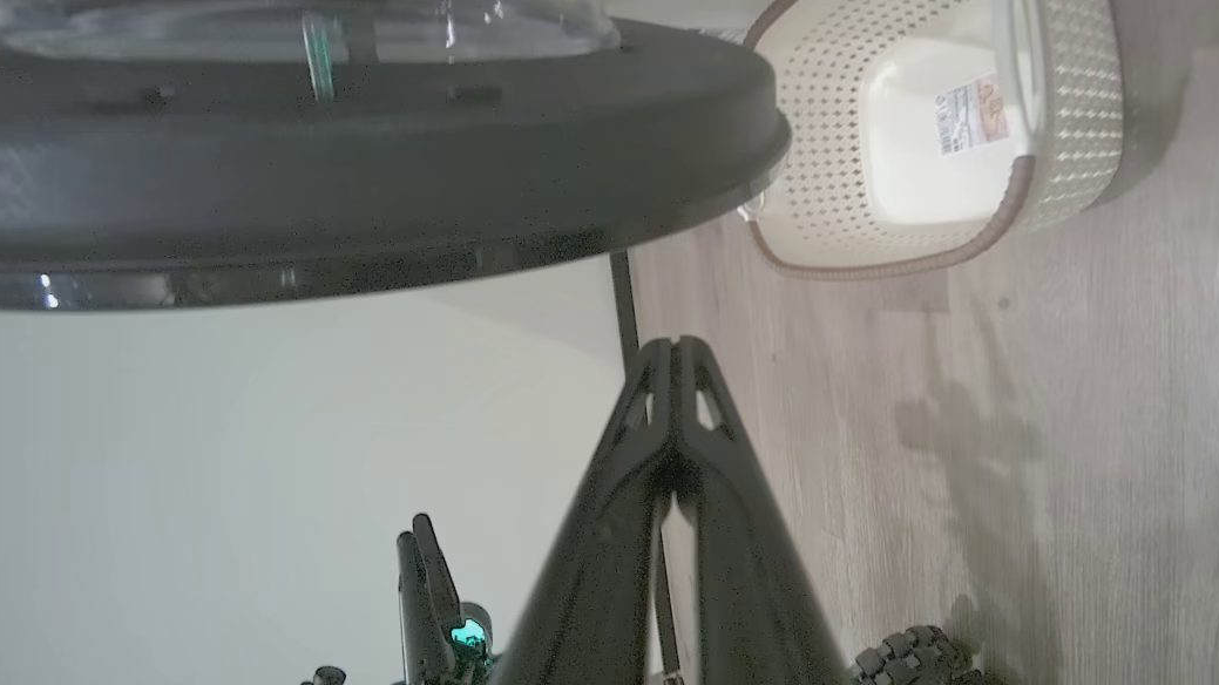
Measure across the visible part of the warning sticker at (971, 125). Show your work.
Real span ≈ 6.0 cm
Opposite edges: (961, 87), (978, 147)
Span in the image = sqrt((978 - 961)^2 + (147 - 87)^2) = 62 px
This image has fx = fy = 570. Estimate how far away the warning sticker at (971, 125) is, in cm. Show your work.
Distance = focal length * real span / span in the image = 570 * 6.0 / 62 = 55.2 cm
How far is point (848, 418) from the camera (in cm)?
74.6
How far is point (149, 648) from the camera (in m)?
0.960
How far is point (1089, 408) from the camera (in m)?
0.467
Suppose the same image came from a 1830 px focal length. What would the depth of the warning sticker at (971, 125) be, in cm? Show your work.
Distance = focal length * real span / span in the image = 1830 * 6.0 / 62 = 177.1 cm
